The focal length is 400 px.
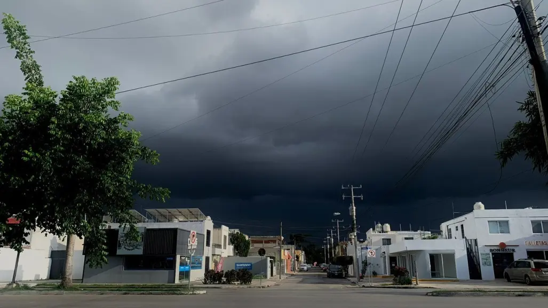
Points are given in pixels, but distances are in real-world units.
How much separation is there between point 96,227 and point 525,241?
40.1 metres

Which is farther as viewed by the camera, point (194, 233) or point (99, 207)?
point (194, 233)

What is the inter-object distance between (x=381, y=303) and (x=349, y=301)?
4.81 feet

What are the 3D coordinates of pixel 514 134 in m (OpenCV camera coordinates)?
(9.52, -0.76, 15.79)

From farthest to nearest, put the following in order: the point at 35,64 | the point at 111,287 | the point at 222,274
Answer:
the point at 222,274 > the point at 111,287 > the point at 35,64

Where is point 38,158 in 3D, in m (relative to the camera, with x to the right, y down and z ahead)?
(-4.60, 0.08, 7.78)

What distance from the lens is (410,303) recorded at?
15.6 m

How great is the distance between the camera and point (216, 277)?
31812 millimetres

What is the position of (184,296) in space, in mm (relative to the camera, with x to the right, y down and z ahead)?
(-4642, 7377, 20656)

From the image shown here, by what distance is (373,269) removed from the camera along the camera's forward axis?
53188mm

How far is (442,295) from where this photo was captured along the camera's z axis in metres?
20.9

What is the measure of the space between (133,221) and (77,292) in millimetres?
15115

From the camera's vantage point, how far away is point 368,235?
2724 inches

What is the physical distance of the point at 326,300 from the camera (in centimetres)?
1706

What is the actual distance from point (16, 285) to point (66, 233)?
23.3m

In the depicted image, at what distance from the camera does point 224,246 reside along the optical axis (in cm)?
5362

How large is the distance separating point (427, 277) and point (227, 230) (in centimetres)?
2715

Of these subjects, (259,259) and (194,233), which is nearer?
(194,233)

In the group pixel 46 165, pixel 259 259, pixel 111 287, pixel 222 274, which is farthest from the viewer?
pixel 259 259

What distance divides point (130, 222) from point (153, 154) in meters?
2.27

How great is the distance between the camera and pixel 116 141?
959 cm

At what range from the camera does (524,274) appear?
30.0 metres

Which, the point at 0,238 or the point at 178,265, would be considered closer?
the point at 0,238
